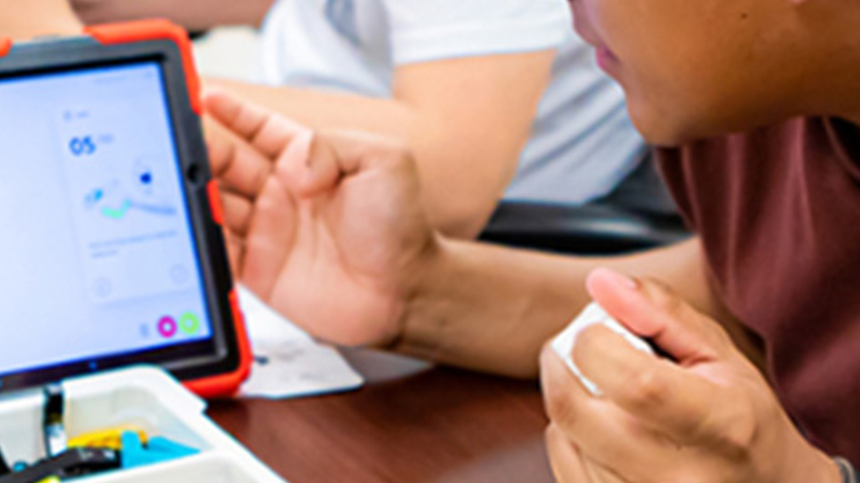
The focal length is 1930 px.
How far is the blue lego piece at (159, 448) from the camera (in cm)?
105.1
